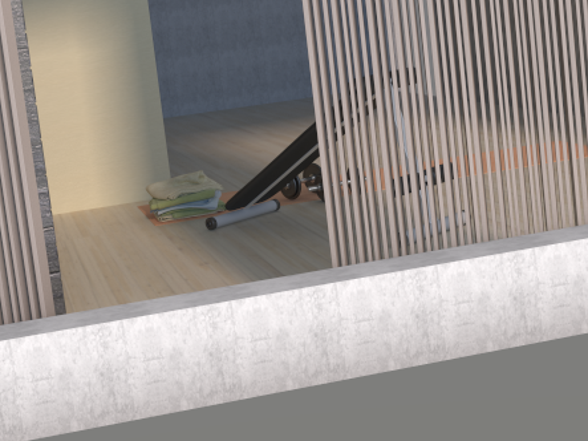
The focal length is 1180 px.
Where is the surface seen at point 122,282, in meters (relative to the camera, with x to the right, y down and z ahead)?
(-0.75, 0.27, 5.14)

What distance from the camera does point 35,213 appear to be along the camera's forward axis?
3.61 meters

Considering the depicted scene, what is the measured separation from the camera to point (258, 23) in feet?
41.4

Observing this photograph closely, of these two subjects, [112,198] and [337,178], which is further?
[112,198]

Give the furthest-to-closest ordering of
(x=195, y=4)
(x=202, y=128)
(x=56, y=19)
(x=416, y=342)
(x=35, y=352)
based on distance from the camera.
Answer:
1. (x=195, y=4)
2. (x=202, y=128)
3. (x=56, y=19)
4. (x=416, y=342)
5. (x=35, y=352)

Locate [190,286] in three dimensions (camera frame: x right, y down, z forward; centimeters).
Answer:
(-43, 27, 493)

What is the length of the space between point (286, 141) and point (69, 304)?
4670 millimetres

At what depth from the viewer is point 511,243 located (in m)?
3.91

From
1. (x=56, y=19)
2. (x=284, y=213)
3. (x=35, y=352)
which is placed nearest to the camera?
(x=35, y=352)

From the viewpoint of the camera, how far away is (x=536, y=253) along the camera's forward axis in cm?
383

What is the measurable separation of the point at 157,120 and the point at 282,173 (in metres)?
1.56

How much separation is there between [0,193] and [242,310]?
2.69ft

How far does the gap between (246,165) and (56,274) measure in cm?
419

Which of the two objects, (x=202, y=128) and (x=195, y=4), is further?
(x=195, y=4)

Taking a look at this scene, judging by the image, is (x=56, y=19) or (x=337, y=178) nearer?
(x=337, y=178)

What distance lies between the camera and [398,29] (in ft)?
12.5

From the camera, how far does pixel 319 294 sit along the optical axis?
144 inches

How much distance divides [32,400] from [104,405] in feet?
0.70

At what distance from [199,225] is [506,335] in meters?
2.70

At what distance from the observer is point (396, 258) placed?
3.89 m

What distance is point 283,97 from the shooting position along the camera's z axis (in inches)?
504

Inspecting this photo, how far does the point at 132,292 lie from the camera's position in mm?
4932

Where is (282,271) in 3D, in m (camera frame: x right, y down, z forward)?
(-0.05, 0.21, 5.01)
